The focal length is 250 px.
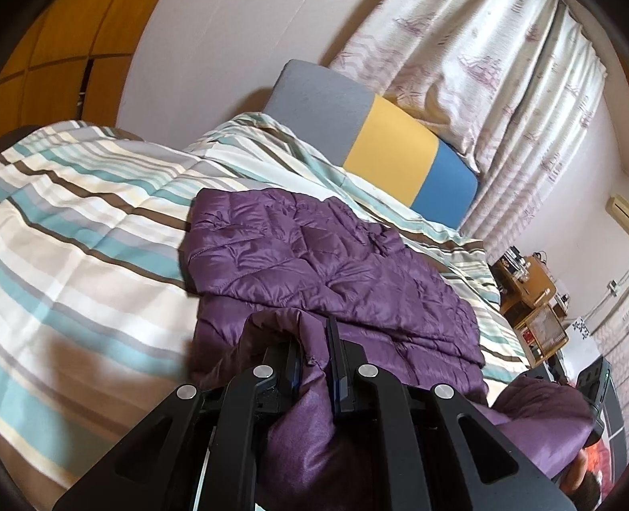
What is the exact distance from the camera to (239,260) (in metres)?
0.24

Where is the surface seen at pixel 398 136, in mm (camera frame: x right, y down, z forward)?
(349, -503, 912)

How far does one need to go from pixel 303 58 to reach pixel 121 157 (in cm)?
102.2

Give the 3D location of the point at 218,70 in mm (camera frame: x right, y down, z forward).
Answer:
(-477, -926, 911)

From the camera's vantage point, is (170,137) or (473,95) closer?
(473,95)

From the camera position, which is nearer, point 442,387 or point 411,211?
point 442,387

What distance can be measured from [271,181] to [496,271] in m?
1.81

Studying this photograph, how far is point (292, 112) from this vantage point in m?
0.82

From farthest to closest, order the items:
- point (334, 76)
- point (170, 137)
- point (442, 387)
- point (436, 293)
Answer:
point (170, 137) > point (334, 76) > point (436, 293) > point (442, 387)

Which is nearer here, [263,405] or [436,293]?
[263,405]

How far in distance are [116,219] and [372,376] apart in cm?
30.6

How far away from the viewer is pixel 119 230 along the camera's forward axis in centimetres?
21.6

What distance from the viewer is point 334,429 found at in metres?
0.07

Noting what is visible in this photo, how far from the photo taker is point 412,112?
96.9 centimetres

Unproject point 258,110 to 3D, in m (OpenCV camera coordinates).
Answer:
(-0.276, -0.727, 1.061)

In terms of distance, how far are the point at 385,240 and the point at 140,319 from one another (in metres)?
0.42

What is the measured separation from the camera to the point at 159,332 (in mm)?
168

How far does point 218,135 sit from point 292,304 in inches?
22.65

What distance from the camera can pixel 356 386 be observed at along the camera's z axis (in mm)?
77

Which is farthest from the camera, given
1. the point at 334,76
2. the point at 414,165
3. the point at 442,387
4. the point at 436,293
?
the point at 414,165

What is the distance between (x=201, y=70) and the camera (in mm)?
899

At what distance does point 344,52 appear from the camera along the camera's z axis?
821 mm

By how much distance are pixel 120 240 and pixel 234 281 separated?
0.14 metres
